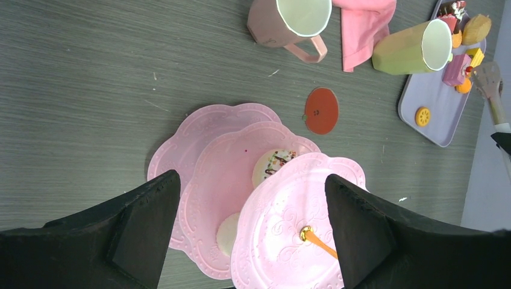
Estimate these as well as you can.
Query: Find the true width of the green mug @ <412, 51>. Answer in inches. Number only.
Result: 3.0
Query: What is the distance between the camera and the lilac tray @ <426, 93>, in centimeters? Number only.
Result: 60.2
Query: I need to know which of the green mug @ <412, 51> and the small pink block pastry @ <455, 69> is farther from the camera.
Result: small pink block pastry
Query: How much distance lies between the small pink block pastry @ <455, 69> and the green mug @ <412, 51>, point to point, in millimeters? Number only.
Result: 275
